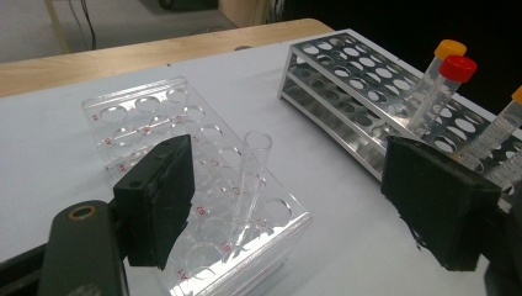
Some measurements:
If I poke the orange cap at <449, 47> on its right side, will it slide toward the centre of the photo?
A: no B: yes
B
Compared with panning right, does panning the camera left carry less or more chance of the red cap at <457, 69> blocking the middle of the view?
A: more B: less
B
